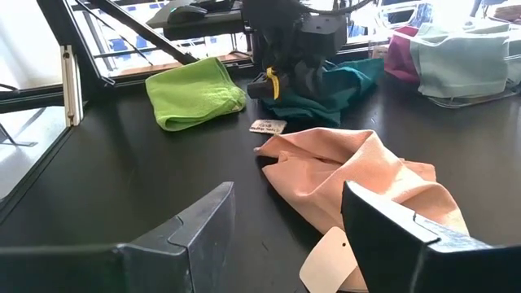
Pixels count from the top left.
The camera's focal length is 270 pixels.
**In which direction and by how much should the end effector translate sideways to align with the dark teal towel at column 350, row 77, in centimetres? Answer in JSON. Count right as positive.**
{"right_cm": 12.8}

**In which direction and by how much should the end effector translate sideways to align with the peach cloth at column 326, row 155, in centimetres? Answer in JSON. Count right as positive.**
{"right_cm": 5.1}

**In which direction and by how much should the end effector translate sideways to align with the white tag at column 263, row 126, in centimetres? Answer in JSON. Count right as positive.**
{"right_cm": -1.4}

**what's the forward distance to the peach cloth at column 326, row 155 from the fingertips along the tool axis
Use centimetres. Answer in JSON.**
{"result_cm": 15.5}

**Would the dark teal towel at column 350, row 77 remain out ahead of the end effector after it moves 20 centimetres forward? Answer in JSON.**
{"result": true}

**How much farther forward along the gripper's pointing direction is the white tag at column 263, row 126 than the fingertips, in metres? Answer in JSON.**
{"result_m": 0.279}

